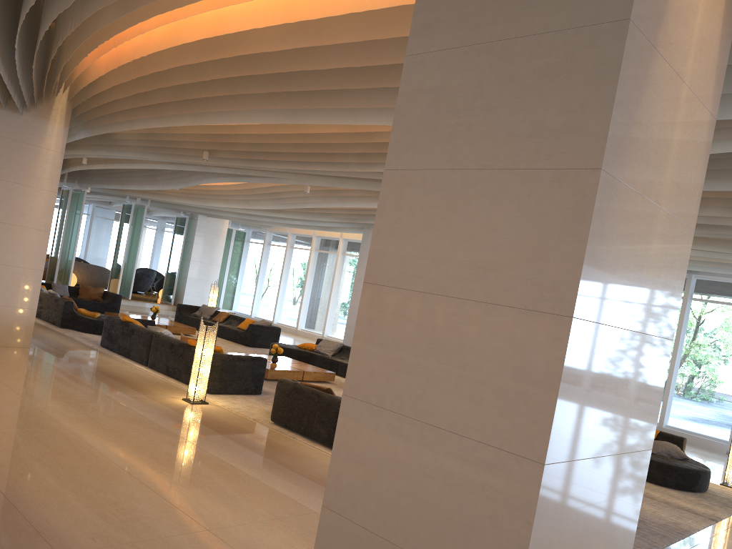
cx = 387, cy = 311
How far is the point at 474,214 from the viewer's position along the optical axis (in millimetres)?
3022

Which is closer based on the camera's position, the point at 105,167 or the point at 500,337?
the point at 500,337

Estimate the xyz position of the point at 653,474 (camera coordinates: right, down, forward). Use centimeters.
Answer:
(357, 219, 852)

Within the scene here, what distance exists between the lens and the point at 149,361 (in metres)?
10.2

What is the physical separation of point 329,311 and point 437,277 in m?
17.9

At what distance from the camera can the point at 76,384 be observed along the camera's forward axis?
8.14 metres

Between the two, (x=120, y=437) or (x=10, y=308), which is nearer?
(x=120, y=437)

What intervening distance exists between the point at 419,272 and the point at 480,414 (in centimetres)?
79

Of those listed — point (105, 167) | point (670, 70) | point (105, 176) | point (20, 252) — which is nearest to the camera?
point (670, 70)

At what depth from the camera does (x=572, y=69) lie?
109 inches

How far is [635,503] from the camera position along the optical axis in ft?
11.5

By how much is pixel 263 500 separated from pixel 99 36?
209 inches

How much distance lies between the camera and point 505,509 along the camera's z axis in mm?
2738

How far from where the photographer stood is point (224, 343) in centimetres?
1545

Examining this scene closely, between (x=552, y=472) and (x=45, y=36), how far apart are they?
9300 mm

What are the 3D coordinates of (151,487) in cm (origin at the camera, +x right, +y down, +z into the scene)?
(-187, 140, 503)

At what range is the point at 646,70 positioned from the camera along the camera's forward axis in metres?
2.79

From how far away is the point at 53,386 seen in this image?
780cm

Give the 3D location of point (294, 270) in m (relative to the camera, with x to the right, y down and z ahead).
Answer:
(-3.32, -1.45, 22.63)

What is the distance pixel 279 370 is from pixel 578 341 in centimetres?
896

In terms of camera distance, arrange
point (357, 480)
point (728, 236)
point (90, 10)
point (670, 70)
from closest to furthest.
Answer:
point (670, 70) < point (357, 480) < point (90, 10) < point (728, 236)

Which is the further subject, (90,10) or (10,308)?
(10,308)

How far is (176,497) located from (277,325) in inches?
703
